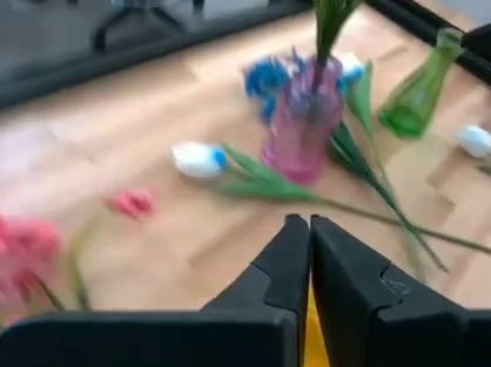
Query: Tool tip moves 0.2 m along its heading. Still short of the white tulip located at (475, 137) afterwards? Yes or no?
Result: Yes
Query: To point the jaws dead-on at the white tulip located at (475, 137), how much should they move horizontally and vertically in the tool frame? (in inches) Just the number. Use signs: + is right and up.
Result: 9.2, -2.8
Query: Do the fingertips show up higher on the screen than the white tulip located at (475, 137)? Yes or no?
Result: No
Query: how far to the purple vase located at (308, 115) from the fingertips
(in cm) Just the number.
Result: 23.1
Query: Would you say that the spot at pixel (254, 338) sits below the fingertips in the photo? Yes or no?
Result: Yes
